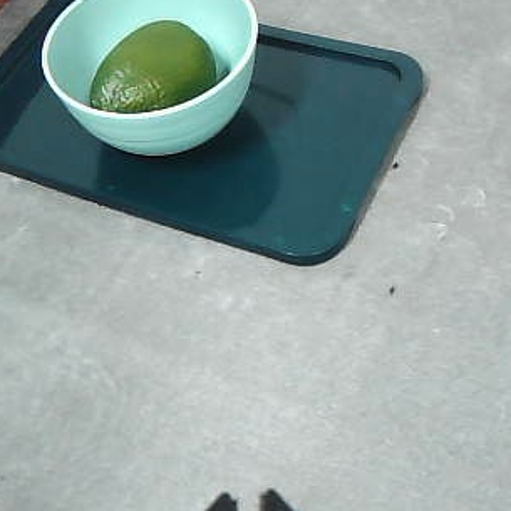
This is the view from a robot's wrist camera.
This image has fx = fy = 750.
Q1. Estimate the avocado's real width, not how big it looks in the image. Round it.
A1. 3 inches

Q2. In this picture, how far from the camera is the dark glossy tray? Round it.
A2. 17 inches

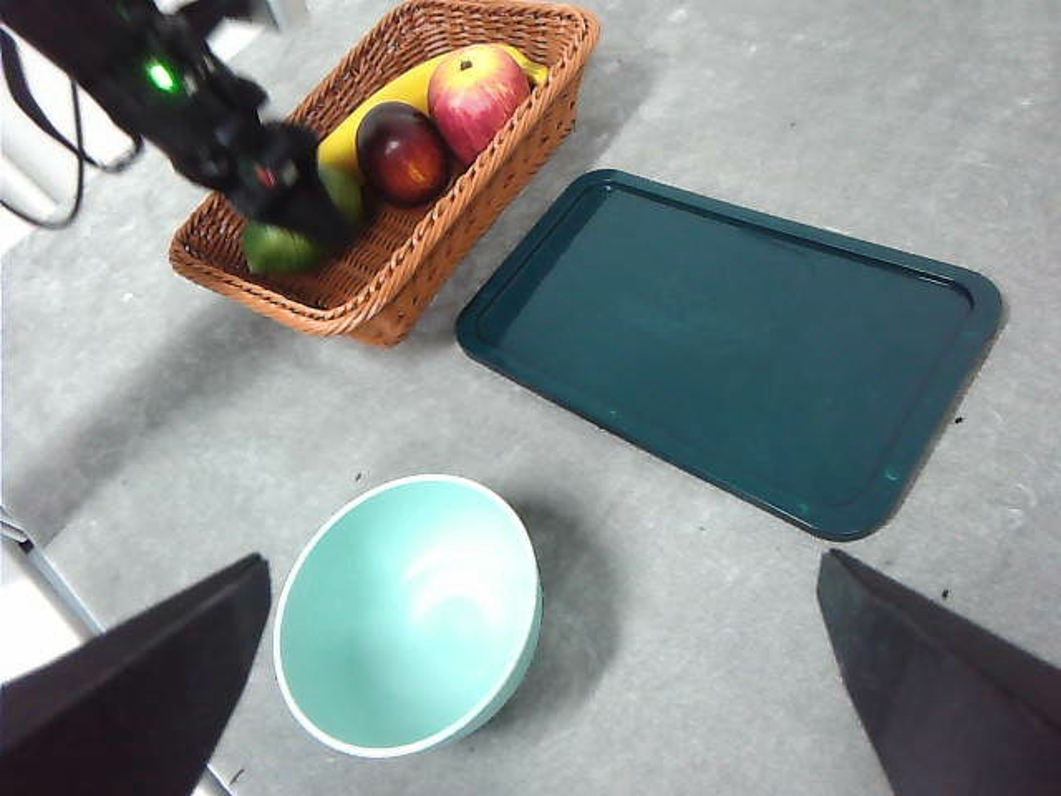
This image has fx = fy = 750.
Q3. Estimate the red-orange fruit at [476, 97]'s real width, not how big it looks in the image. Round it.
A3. 3 inches

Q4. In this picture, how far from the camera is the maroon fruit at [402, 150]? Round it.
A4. 19 inches

